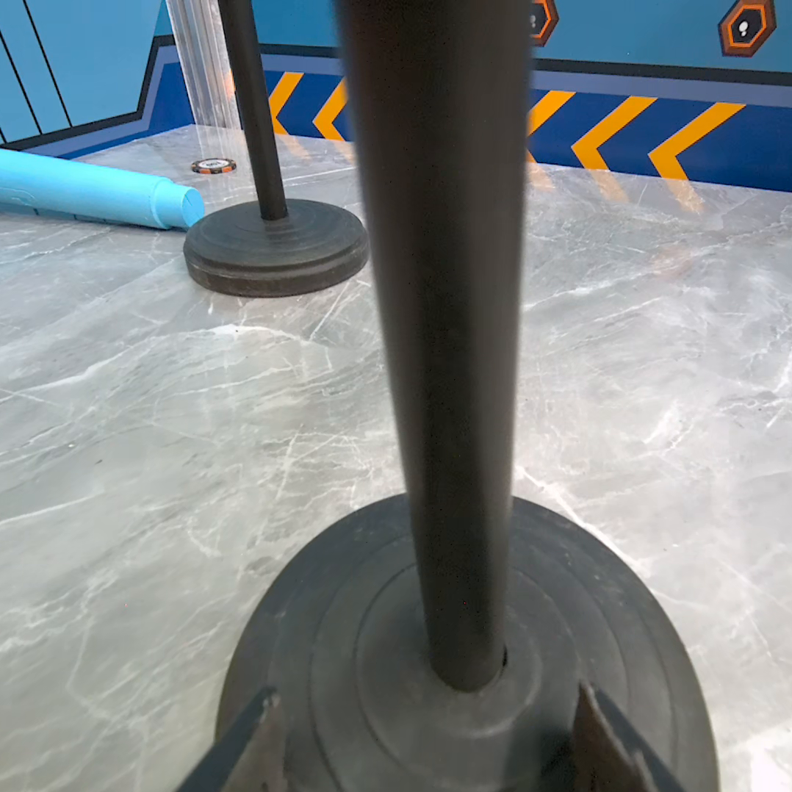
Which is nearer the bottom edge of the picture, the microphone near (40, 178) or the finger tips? the finger tips
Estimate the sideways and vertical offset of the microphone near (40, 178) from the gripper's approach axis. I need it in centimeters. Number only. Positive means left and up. (27.2, 8.1)
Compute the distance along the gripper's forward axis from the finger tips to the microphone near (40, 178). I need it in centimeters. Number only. 31.9
